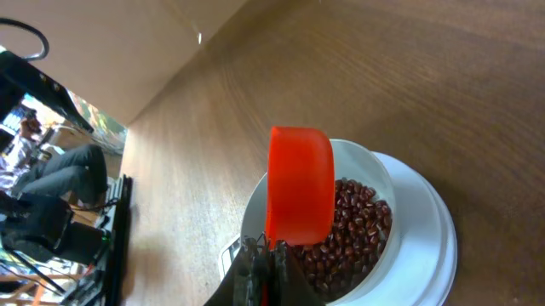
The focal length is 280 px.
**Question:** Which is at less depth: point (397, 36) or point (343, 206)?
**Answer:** Point (343, 206).

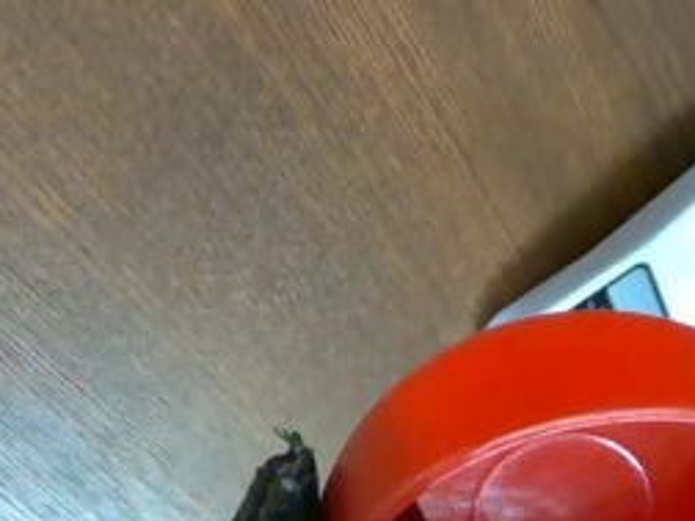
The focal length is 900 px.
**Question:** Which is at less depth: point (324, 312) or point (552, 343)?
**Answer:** Point (552, 343).

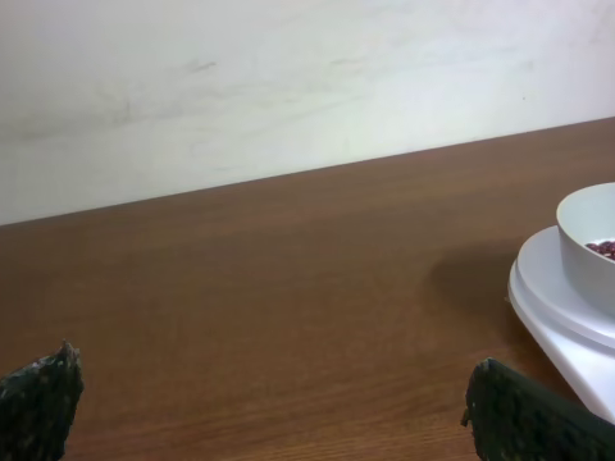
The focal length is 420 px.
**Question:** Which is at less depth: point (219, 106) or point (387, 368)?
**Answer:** Point (387, 368).

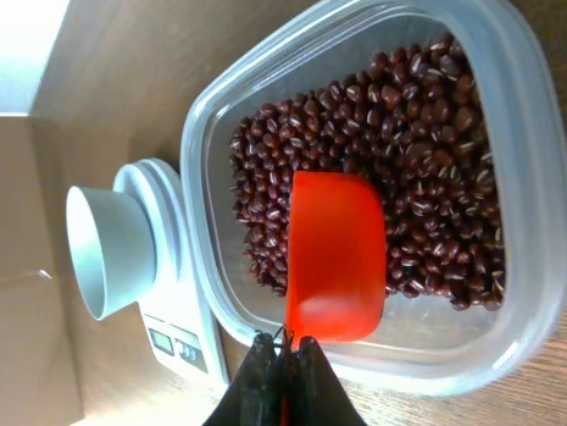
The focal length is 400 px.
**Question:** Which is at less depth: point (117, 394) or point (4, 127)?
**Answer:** Point (117, 394).

